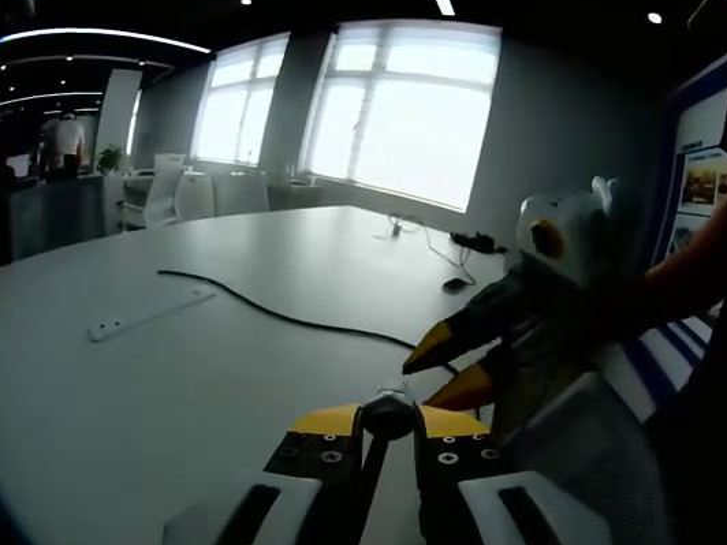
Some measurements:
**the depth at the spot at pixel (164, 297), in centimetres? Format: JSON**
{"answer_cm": 50.6}

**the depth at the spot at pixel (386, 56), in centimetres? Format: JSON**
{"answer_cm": 235.5}

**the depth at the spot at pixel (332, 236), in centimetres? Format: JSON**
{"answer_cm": 121.3}

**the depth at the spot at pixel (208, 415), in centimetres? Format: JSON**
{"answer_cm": 29.0}

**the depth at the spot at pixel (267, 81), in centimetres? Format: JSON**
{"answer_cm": 323.6}

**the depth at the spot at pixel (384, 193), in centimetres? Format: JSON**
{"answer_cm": 253.2}

